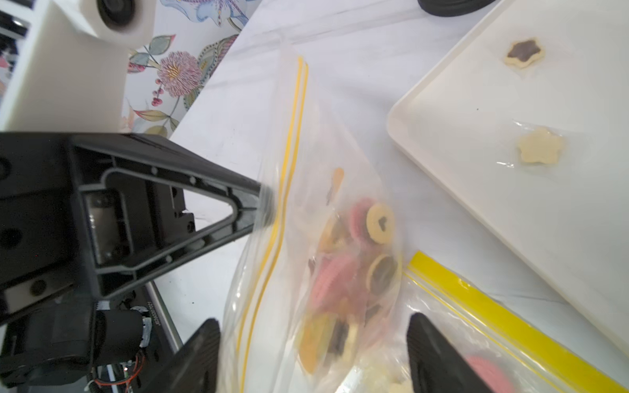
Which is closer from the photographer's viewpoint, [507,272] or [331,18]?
[507,272]

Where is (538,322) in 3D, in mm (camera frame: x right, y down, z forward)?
(165, 86, 201)

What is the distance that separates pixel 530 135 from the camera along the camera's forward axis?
234mm

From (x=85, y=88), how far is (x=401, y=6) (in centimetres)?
38.3

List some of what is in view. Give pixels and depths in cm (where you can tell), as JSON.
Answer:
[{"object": "cream plastic tray", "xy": [595, 225], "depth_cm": 19.8}, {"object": "clear ziploc bag", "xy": [333, 156]}]

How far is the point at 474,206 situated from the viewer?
0.233m

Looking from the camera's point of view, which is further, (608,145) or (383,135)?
(383,135)

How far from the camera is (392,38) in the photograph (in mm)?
345

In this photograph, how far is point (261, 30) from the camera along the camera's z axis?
1.631ft

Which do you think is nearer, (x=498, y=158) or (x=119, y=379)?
(x=498, y=158)

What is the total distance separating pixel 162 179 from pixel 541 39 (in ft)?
1.128

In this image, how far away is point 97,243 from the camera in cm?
10.4

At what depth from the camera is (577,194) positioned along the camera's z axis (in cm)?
20.8

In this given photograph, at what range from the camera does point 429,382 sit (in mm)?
84

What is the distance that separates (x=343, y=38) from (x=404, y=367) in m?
0.391

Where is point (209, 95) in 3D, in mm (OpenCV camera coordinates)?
(-208, -186, 511)

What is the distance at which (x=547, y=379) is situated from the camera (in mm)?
191

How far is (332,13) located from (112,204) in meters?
0.431
